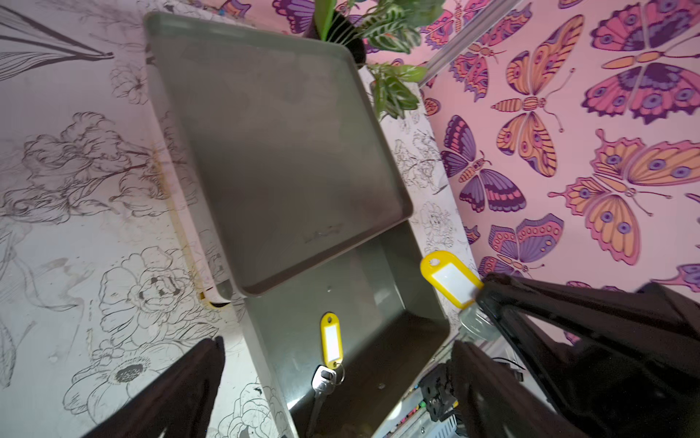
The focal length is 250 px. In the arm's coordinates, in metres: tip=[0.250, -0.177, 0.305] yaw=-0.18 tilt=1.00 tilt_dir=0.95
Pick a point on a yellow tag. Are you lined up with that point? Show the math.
Yellow tag: at (331, 341)
Where the gripper would land, going straight down: (258, 340)
Offset right in the picture ≈ 0.084 m
Offset up in the picture ≈ -0.005 m
Picture right, in the arm's axes = (cos(yaw), sin(yaw)) = (cos(-0.18), sin(-0.18)) = (0.984, -0.179)
Picture up, in the arm's axes = (-sin(yaw), cos(yaw)) = (0.179, 0.984)
Move = offset right · picture right + offset up · picture up = 0.084 · (0.984, -0.179) + (-0.005) · (0.179, 0.984) = (0.082, -0.020) m
Goal = tip + move = (0.250, -0.177) + (0.082, -0.020) = (0.332, -0.197) m
Length of the move = √(0.082² + (-0.020)²) = 0.084 m
Lined up (within 0.02 m)? 0.084 ≥ 0.02, so no
